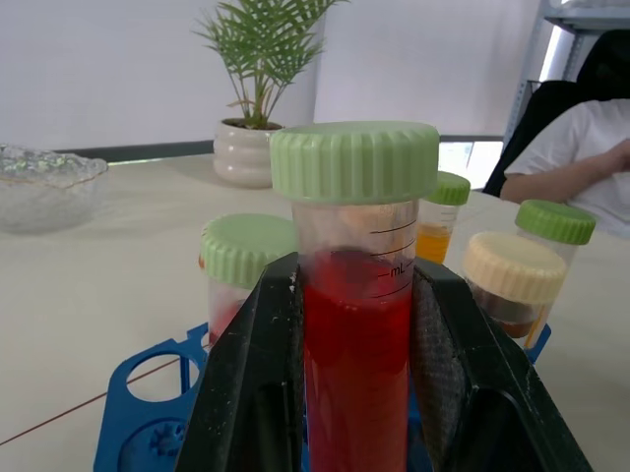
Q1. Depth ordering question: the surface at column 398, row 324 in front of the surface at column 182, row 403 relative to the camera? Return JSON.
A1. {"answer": true}

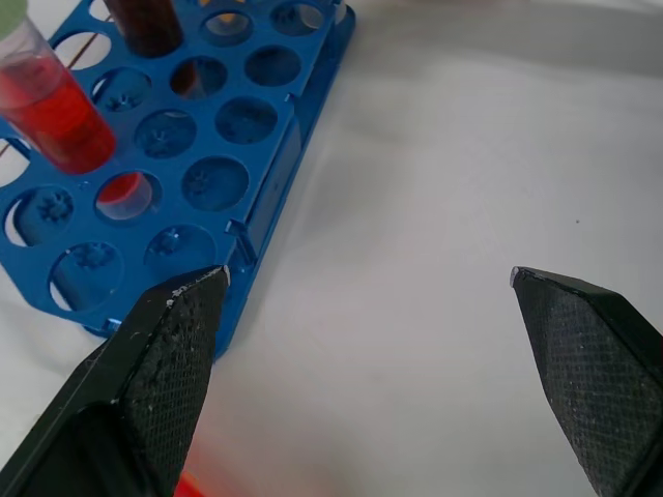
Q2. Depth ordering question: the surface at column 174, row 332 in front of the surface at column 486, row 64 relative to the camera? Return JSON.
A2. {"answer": true}

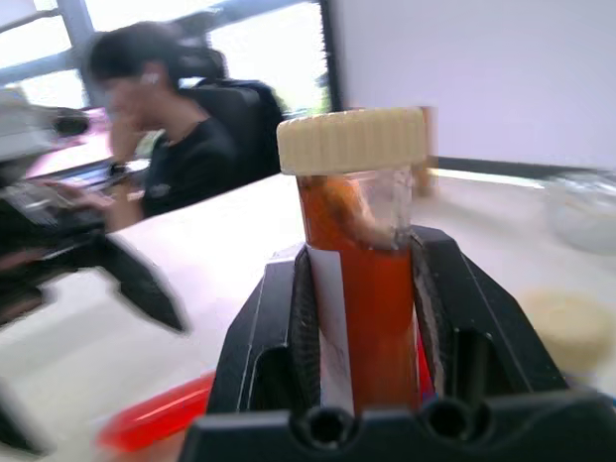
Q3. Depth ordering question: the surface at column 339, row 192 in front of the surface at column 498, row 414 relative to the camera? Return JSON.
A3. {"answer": false}

